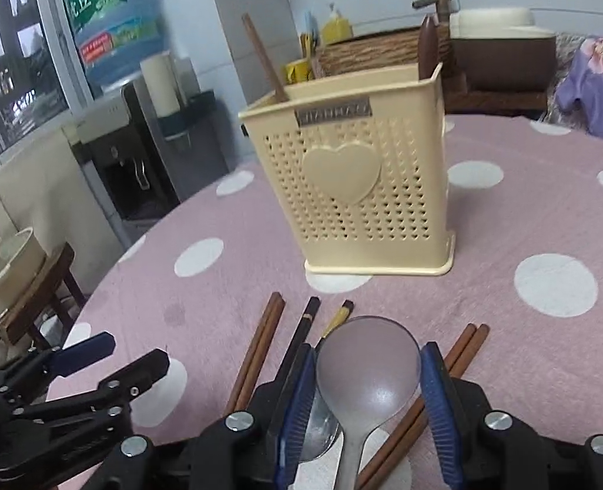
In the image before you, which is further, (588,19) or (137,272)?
(588,19)

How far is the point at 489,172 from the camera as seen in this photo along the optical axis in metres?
0.375

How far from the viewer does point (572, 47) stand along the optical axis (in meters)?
0.583

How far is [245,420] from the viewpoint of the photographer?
76 mm

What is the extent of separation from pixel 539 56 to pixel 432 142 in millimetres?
590

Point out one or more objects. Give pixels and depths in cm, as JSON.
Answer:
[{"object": "translucent spoon", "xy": [363, 382], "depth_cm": 12.1}, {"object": "whole cream utensil holder", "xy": [363, 200], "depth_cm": 25.8}]

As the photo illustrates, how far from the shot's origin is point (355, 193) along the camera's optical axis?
0.841 feet

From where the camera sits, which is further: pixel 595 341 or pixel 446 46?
pixel 446 46

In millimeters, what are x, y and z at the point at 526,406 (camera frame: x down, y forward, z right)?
(93, 162, 125)

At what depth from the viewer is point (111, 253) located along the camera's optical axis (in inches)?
45.12

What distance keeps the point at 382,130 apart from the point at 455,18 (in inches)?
24.29

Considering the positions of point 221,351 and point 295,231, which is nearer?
point 221,351

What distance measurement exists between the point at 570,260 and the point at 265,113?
26.2 centimetres

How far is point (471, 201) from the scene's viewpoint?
34.1 cm

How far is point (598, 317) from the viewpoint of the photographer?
0.182 meters

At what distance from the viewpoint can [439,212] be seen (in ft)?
0.801

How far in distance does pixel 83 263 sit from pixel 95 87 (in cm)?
59.6

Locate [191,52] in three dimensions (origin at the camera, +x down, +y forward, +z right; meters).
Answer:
(-0.587, 0.970, -0.361)
